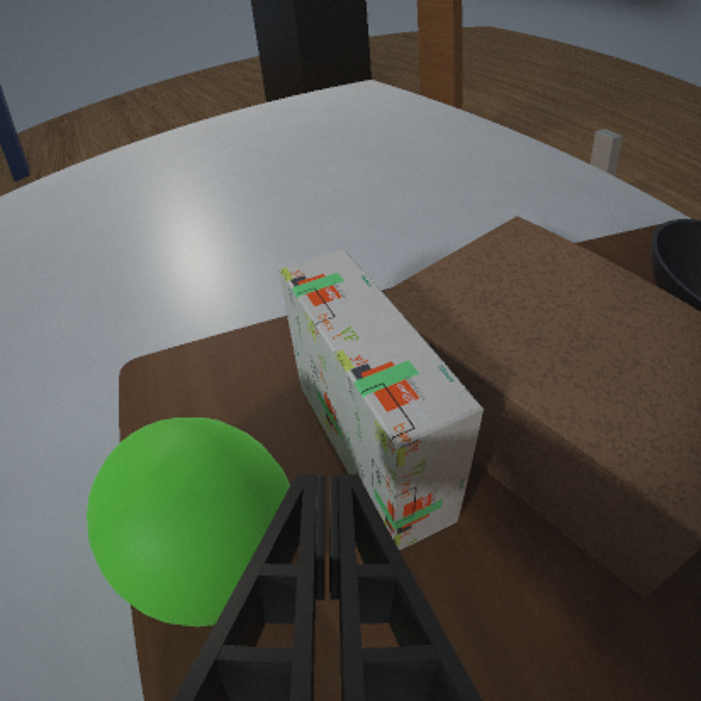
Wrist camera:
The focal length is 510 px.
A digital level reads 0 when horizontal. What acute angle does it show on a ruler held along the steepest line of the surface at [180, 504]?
23 deg
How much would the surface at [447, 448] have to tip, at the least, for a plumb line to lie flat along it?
0 deg
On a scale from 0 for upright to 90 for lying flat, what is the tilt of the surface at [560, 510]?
0 deg
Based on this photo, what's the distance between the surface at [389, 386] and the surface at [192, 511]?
6.2 cm
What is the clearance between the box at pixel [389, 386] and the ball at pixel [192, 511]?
2.6 cm
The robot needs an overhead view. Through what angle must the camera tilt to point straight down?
46 deg
